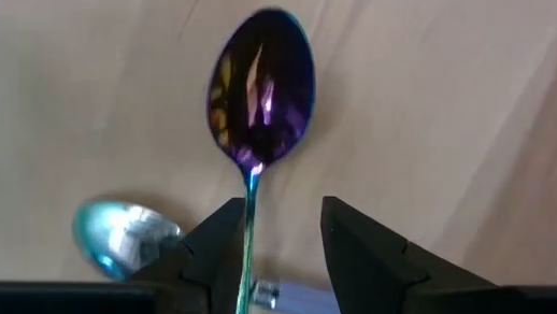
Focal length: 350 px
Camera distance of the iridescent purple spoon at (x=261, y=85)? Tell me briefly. 0.104 m from the camera.
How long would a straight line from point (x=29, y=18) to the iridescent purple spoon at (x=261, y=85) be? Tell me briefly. Around 0.082 m, point to point.
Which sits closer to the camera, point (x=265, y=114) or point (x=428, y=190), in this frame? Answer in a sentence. Point (x=265, y=114) is in front.
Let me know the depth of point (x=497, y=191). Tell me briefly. Close to 0.136 m.
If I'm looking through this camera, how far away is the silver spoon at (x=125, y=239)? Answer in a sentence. Its depth is about 0.124 m.
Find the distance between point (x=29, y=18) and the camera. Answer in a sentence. I'd estimate 0.109 m.
